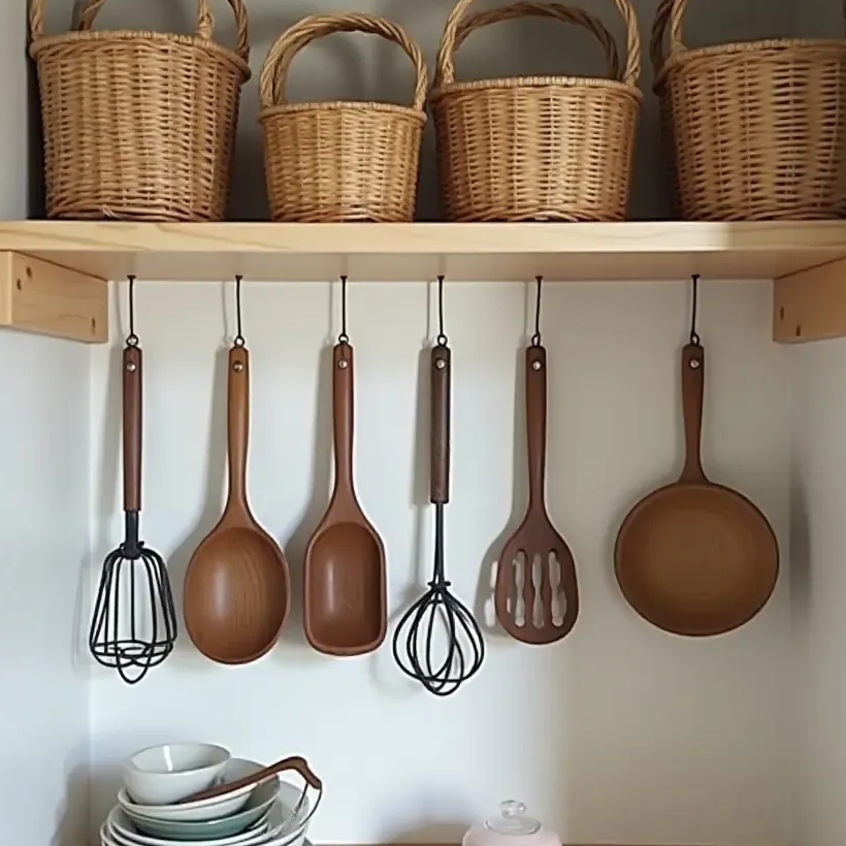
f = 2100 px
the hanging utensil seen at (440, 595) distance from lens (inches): 79.8
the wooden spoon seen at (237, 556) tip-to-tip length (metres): 0.305
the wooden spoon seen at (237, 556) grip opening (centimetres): 8.9
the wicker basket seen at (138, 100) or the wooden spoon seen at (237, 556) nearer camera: wicker basket
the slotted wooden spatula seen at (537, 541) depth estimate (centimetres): 203.7
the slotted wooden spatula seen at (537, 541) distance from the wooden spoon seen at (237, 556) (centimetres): 29.1
